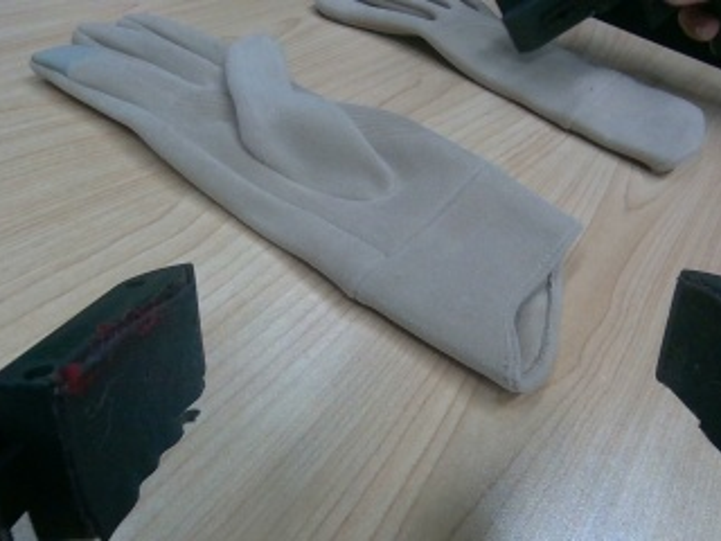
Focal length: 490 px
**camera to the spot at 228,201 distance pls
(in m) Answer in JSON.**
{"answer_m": 0.183}

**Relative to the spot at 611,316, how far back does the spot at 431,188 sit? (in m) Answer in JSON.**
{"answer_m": 0.035}

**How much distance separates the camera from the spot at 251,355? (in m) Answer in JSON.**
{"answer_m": 0.142}

